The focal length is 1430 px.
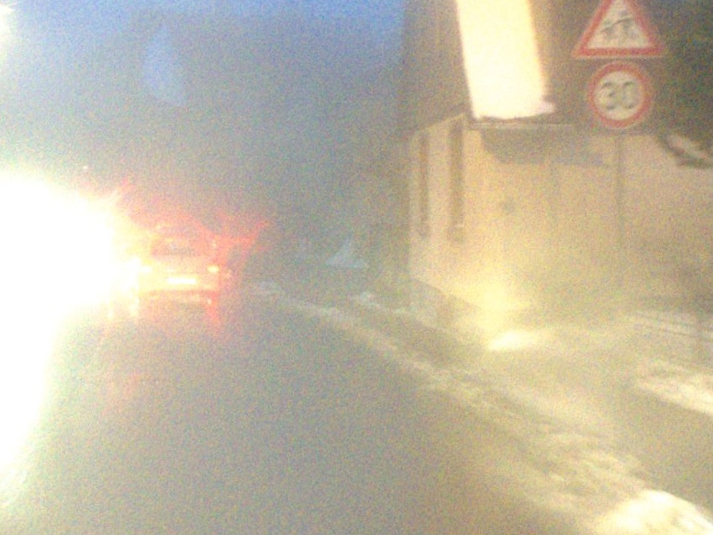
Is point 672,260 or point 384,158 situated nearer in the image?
point 672,260

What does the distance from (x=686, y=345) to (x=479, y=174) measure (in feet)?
13.8

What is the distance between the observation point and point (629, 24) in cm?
1307

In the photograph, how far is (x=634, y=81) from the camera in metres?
13.1

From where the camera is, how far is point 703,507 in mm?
6934

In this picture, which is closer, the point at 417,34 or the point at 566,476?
the point at 566,476

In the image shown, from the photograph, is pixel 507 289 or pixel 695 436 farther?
pixel 507 289

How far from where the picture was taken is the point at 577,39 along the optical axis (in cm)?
1313

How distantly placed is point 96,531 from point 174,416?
4.49m

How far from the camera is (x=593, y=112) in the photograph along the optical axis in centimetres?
1310

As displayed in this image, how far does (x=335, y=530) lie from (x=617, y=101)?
6822 mm

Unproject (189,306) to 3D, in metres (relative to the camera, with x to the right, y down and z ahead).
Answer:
(-3.09, 0.69, 26.69)

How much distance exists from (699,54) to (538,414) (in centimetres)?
299

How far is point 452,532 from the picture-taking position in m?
7.26

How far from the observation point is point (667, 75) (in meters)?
13.0

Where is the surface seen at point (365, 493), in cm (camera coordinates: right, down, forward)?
(5, 123, 820)

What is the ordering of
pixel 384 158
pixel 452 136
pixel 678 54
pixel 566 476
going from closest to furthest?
pixel 566 476
pixel 678 54
pixel 452 136
pixel 384 158

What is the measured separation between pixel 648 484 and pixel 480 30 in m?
9.79

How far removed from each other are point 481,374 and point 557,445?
14.2ft

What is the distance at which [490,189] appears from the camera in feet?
53.9

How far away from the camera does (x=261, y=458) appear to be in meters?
9.40

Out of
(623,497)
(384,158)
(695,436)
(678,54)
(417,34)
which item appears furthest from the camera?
(384,158)

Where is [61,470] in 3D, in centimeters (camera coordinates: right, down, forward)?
(-189, 124, 919)
